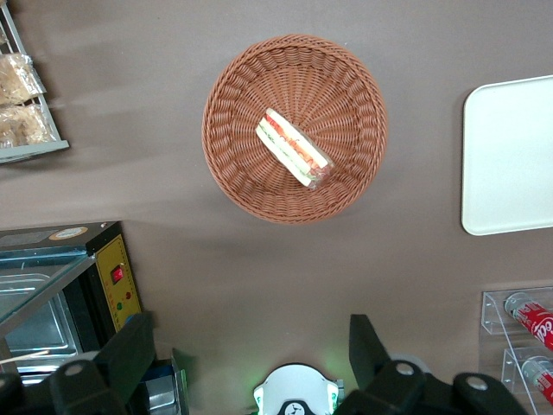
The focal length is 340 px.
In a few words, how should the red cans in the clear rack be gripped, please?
Gently around the sides, without crushing.
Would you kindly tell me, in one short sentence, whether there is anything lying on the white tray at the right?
No, the visible part of the tray is empty.
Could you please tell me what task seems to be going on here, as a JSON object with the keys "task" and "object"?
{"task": "moving a wrapped sandwich into or out of a wicker basket", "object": "sandwich"}
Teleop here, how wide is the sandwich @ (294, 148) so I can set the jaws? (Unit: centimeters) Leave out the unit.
5.2
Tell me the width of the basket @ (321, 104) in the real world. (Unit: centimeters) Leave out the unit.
29.0
